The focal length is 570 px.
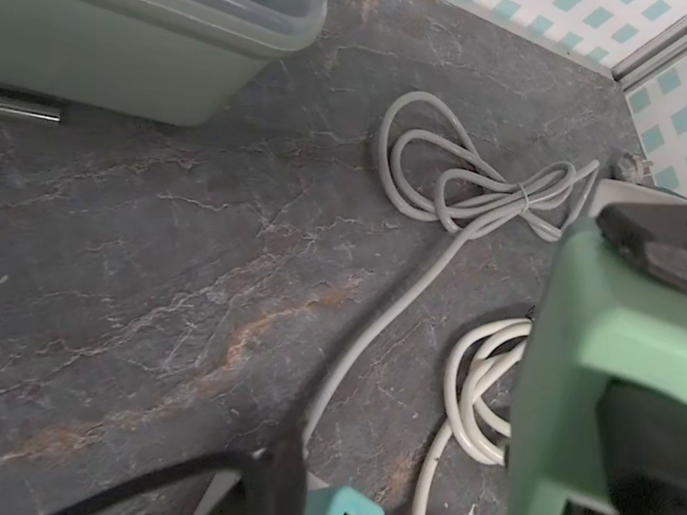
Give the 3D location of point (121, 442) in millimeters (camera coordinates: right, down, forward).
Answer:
(-86, 68, 287)

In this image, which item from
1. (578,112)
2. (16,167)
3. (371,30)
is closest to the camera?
(16,167)

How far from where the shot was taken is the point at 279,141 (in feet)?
1.228

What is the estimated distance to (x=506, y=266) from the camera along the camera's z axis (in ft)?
1.460

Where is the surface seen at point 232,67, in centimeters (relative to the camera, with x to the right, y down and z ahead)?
(-4.9, -8.4, 27.4)

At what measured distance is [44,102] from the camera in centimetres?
31.2

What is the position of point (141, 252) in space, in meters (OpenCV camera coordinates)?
(-0.092, -0.006, 0.314)

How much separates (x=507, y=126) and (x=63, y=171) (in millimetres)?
352

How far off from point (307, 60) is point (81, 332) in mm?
213

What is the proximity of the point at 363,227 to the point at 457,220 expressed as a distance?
0.266ft

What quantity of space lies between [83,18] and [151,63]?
0.115 feet

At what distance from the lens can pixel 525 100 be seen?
0.541 m

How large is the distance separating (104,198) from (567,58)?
56.1 cm

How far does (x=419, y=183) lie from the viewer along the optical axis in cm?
42.1

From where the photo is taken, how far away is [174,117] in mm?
324

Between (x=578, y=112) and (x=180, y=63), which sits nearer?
(x=180, y=63)

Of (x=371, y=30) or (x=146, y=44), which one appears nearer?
(x=146, y=44)

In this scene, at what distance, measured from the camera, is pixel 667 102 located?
0.679m

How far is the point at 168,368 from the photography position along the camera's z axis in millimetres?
304

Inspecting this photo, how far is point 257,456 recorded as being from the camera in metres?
0.310

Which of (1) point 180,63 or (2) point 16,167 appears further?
(2) point 16,167

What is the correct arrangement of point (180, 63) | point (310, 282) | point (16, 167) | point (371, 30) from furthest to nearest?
point (371, 30), point (310, 282), point (16, 167), point (180, 63)

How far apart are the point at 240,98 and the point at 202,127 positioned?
3.3cm
